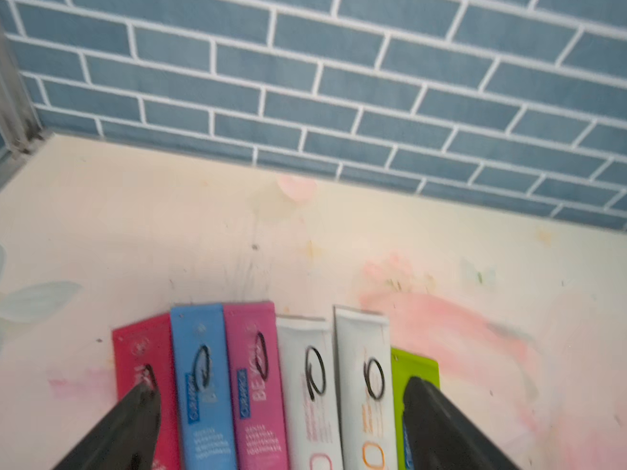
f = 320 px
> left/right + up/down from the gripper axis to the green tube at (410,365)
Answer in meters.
right 0.108 meters and down 0.155 meters
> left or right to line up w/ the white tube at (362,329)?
right
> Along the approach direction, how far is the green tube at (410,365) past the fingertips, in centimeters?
12.0 centimeters
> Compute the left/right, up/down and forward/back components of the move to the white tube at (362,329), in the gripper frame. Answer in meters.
right 0.071 meters, down 0.140 meters and forward 0.142 meters
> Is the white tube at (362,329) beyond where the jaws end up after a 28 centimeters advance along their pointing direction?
no
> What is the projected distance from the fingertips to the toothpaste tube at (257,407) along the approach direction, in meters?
0.072 meters
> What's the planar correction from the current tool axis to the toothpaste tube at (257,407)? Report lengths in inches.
left 0.7 inches and down 5.1 inches
